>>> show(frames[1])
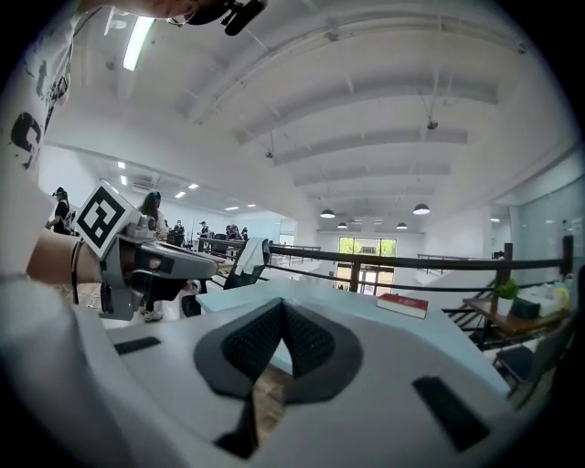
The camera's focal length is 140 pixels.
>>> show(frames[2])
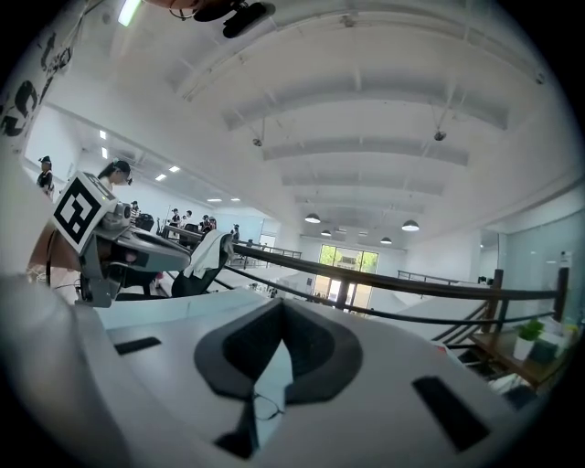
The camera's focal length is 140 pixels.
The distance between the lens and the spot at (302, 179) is 4.97 metres.
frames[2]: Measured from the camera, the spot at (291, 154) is 3.70 metres away.
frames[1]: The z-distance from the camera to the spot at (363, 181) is 4.70 metres.
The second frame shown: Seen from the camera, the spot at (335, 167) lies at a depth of 4.09 metres.
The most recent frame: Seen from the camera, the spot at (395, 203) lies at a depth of 4.55 metres.
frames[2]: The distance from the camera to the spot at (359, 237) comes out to 6.05 metres.
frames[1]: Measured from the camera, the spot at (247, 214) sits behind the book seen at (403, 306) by 5.84 metres.
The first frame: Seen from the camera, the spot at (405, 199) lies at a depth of 4.85 metres.
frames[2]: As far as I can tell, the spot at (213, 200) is 5.40 metres from the camera.
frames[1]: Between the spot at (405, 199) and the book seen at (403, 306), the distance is 6.55 metres.
